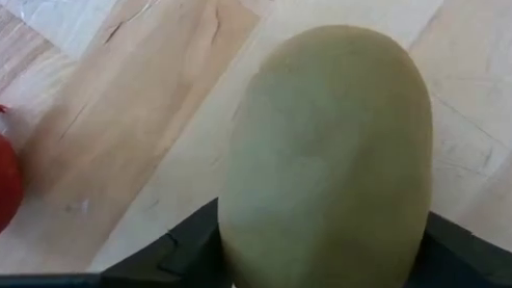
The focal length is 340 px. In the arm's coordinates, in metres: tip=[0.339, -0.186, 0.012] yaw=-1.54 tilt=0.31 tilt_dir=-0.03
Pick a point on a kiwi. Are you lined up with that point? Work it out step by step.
Kiwi: at (327, 168)
Going straight down, the gripper lands at: (309, 205)
Error right in the image ~ -0.002 m
Error up in the image ~ 0.016 m
Image right, in the arm's axes = (cos(yaw), sin(yaw)) = (cos(-1.54), sin(-1.54)) = (0.031, -1.000)
Image up, in the arm's axes = (-sin(yaw), cos(yaw)) = (1.000, 0.031)
Move = error right * image right + error up * image up = -0.002 * (0.031, -1.000) + 0.016 * (1.000, 0.031) = (0.016, 0.002) m
Goal = tip + move = (0.339, -0.186) + (0.016, 0.002) = (0.355, -0.184) m
Distance to move = sqrt(0.016**2 + 0.002**2) = 0.016 m
Lined up (within 0.02 m)? 0.016 < 0.02, so yes
